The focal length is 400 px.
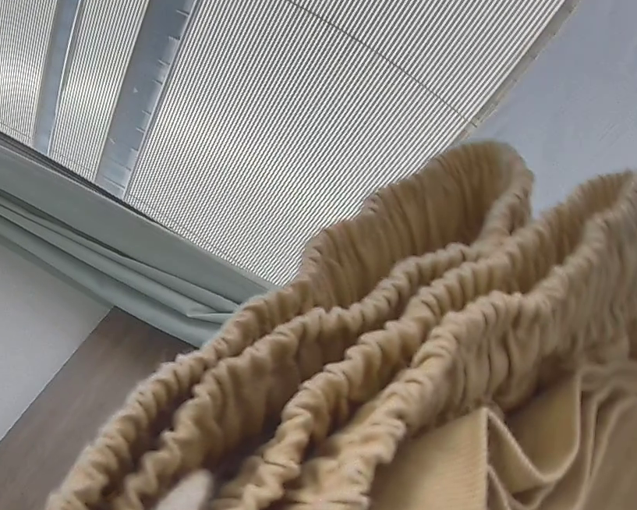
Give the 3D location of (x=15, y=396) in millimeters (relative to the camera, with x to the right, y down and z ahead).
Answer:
(-787, 357, 817)

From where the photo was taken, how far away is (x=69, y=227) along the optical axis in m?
1.059

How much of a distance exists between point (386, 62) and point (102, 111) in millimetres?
755

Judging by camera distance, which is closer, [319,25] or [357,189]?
[319,25]

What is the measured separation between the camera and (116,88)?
1.022 meters

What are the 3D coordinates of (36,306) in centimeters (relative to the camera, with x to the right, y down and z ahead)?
(-87.2, 13.0, 105.9)

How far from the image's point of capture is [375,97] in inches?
38.64

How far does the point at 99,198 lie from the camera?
1.042 m

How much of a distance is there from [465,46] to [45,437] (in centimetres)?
135.5

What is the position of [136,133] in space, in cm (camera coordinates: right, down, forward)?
(-48.1, -36.2, 107.0)

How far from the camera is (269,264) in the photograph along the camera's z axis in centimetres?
118.7

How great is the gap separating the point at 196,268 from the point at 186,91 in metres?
0.480

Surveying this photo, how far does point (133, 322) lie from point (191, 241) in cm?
34.5

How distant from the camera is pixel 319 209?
1.105 meters

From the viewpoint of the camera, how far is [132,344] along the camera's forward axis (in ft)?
3.716

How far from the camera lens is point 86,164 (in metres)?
1.126

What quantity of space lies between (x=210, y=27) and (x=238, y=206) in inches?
18.13

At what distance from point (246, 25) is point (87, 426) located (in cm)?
108.7

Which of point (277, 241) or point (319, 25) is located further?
point (277, 241)

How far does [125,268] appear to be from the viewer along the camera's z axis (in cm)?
109.1

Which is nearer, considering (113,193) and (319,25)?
(319,25)
